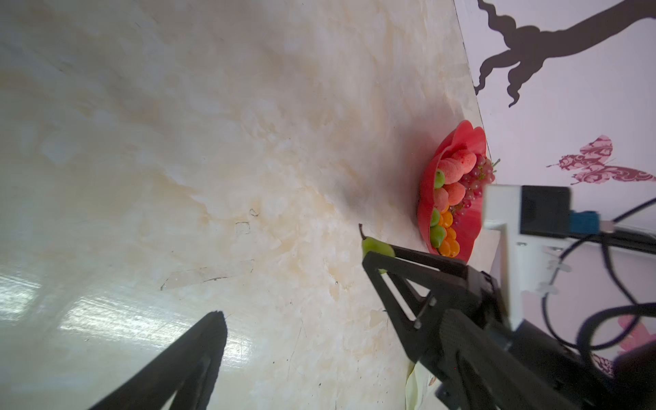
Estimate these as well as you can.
Q1. Q: distance between the bowl seen at (468, 219) and the pear seen at (376, 247)?
A1. around 35.7 cm

Q2. Checking: how far is point (257, 172) from my camera right now?
A2. around 20.5 cm

Q3. Of the pear seen at (376, 247) and the bowl seen at (468, 219), which one is farther from the camera?
A3. the bowl

Q4. Does point (503, 264) fall at a range of less than 7 cm from the camera?
A4. no

